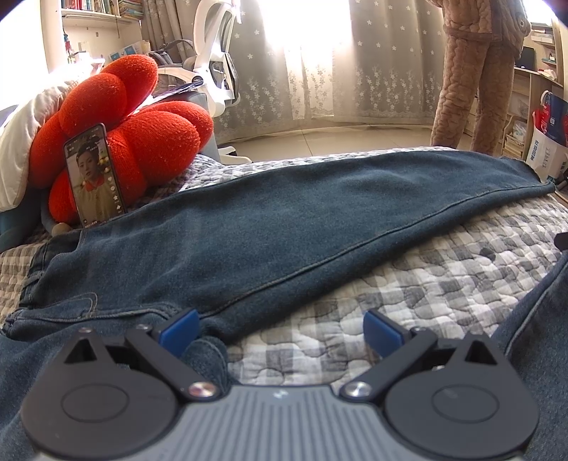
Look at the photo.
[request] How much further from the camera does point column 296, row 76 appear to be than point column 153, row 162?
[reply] 124.5 cm
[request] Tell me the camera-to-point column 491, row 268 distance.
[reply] 16.3 cm
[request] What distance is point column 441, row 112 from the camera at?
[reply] 92.0 cm
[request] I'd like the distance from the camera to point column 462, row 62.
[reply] 69.2 cm
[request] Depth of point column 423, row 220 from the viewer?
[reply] 20.3 cm
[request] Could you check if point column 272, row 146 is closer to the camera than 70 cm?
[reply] No
